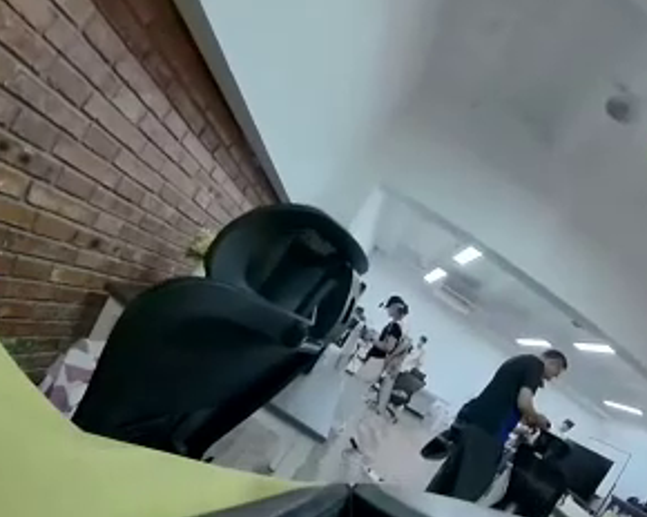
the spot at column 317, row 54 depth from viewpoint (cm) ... 112
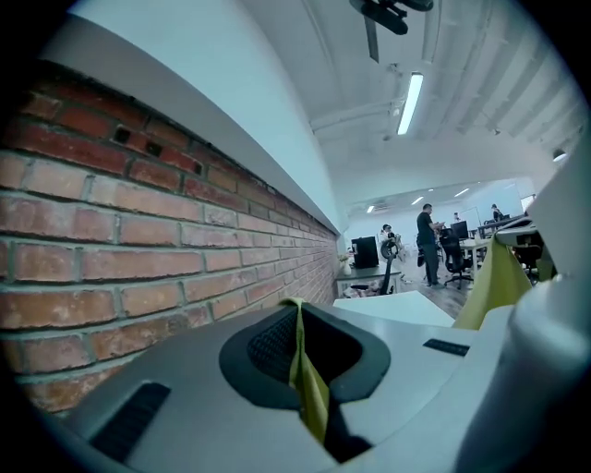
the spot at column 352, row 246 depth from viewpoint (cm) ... 211
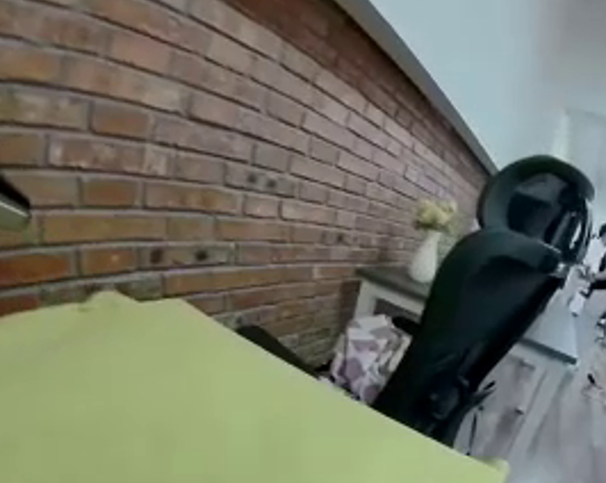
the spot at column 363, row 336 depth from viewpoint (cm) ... 98
